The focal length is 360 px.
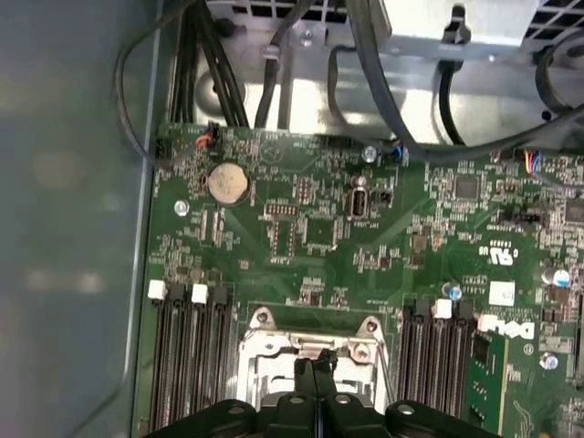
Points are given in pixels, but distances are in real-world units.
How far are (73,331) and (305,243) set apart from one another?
10.8cm

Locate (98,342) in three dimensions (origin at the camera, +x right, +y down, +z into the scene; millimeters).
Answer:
(-81, 50, 151)

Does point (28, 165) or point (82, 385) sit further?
point (82, 385)

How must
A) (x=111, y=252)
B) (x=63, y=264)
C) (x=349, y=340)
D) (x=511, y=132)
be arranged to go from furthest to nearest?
1. (x=511, y=132)
2. (x=349, y=340)
3. (x=111, y=252)
4. (x=63, y=264)

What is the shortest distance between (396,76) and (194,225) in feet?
0.456

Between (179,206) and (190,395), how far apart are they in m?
0.097

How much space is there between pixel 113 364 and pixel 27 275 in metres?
0.080

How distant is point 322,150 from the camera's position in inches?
7.41

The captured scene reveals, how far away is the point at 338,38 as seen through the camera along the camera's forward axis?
0.201 metres

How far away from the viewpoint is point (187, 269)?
0.613ft

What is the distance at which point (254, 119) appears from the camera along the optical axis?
20.4 cm

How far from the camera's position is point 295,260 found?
187 mm

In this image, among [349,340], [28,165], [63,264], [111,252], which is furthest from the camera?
[349,340]

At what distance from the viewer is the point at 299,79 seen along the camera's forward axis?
0.203 m

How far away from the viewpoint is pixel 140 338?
0.184 metres

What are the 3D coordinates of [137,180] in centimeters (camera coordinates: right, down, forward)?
(-7.5, -2.1, 17.6)

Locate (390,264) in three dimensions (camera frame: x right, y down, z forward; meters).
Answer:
(0.051, 0.021, 0.187)

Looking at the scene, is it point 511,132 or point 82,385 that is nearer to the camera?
point 82,385

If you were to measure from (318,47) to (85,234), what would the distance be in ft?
0.506

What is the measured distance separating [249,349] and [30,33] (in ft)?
0.500

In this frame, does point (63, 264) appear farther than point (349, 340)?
No

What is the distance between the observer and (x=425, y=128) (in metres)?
0.202

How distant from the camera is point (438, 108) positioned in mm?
202
